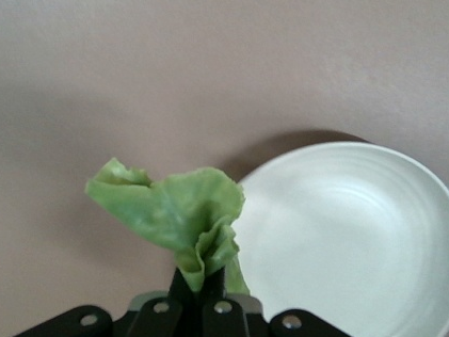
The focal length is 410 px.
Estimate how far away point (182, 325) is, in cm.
12.4
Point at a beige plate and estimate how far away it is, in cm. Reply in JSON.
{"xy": [352, 246], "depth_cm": 30.5}
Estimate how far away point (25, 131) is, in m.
0.28
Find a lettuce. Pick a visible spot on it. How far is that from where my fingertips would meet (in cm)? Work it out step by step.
Where the fingertips would meet: at (202, 288), depth ≈ 16.4 cm
Lettuce: at (169, 210), depth ≈ 14.7 cm
Ahead = object depth − fingertip depth = 14.7 − 16.4 = -1.7 cm
Right of the fingertips ≈ -1.1 cm
Down from the fingertips ≈ -3.5 cm
Distance = √(ahead² + right² + down²) = √((-1.7)² + (-1.1)² + (-3.5)²) = 4.0 cm
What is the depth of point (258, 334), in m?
0.11
